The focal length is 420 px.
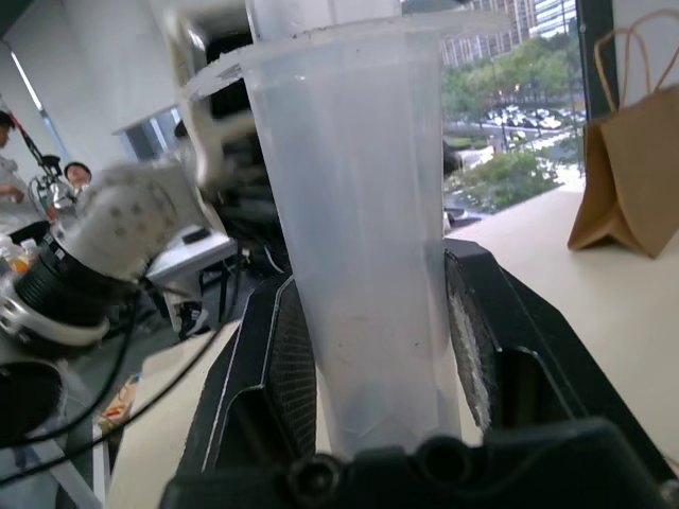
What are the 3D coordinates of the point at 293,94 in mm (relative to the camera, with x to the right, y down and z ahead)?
(-7, -27, 70)

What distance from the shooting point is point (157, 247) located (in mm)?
272

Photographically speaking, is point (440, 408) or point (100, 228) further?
point (100, 228)

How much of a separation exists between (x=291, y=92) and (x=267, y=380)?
0.153ft

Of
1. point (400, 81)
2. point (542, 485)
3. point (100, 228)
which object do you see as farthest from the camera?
point (100, 228)

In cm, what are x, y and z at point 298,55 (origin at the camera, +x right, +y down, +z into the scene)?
(-0.6, -3.2, 6.7)

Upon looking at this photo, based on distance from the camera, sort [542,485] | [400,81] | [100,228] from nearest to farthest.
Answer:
[542,485] < [400,81] < [100,228]

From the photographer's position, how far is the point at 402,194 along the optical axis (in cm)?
7.8

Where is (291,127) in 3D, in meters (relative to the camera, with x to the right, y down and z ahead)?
(-0.007, -0.022, 0.073)

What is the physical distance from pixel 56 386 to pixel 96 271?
89 millimetres

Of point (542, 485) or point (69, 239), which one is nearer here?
point (542, 485)

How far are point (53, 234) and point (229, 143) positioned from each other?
0.157 meters

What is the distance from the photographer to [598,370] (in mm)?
63

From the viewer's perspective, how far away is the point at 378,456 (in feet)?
0.196

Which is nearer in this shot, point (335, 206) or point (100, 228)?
point (335, 206)

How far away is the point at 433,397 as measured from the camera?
9.4 cm

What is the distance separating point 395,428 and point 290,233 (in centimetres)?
5.1

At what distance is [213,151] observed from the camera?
18.1cm

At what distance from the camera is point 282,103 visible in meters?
0.071

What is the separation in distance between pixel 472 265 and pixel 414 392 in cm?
3.4

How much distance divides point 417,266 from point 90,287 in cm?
24.5

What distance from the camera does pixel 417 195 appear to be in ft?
0.256

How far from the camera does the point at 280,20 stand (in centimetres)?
7.6
